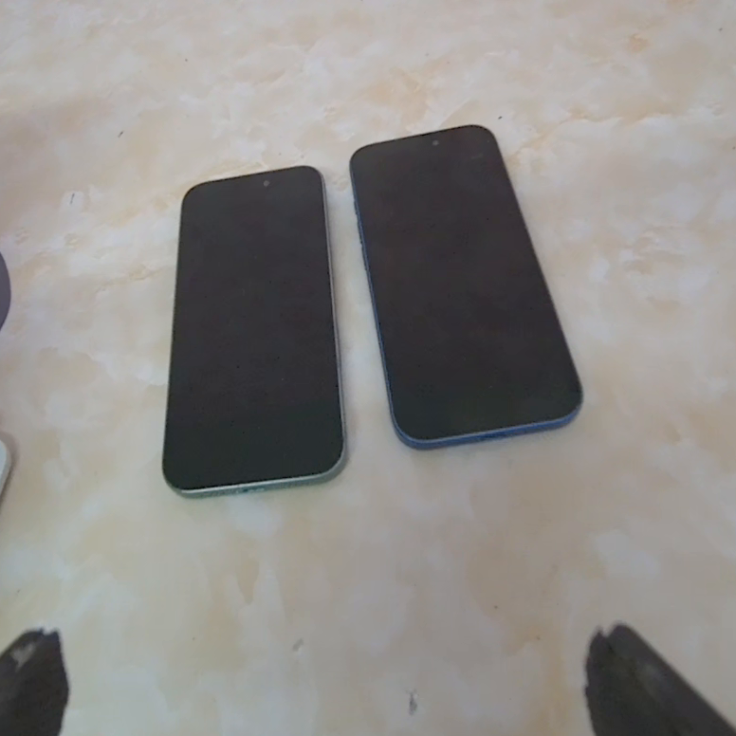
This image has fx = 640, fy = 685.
Check this for me: is the back phone at pixel (252, 368) wider than 20 cm?
no
Horizontal centring check: should the back phone at pixel (252, 368) move left or right, with the camera held still?
right
